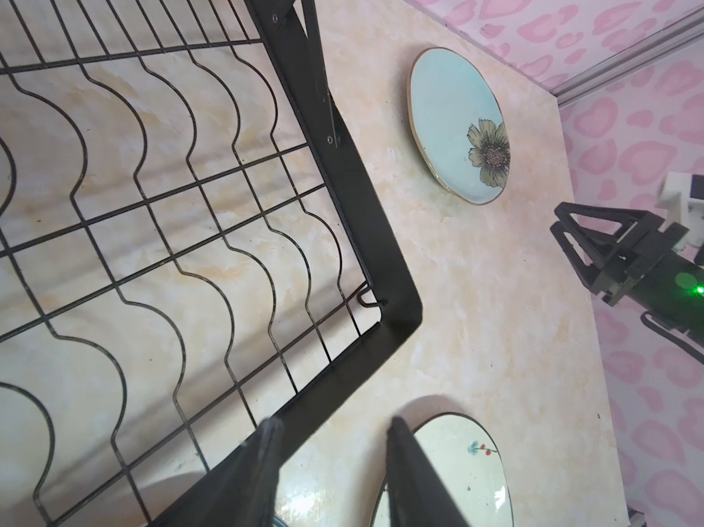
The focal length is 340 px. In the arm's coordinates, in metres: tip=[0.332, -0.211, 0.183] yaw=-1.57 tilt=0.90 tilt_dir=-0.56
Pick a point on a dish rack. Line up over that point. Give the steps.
Dish rack: at (137, 277)
Spot straight below the gripper: (197, 379)
Gap right in the picture: about -0.044 m
Gap up in the picture: about 0.061 m
Picture right, in the arm's axes = (cos(yaw), sin(yaw)) = (cos(-1.57), sin(-1.57)) = (0.001, -1.000)
Picture up, in the arm's axes = (-sin(yaw), cos(yaw)) = (1.000, 0.001)
Move = gap right * picture right + gap up * picture up = -0.044 * (0.001, -1.000) + 0.061 * (1.000, 0.001) = (0.061, 0.044) m
New position = tip + move = (0.332, -0.211) + (0.061, 0.044) = (0.393, -0.167) m
Length of the move = sqrt(0.061^2 + 0.044^2) = 0.075 m
Already lined up (within 0.02 m)? 0.075 >= 0.02, so no
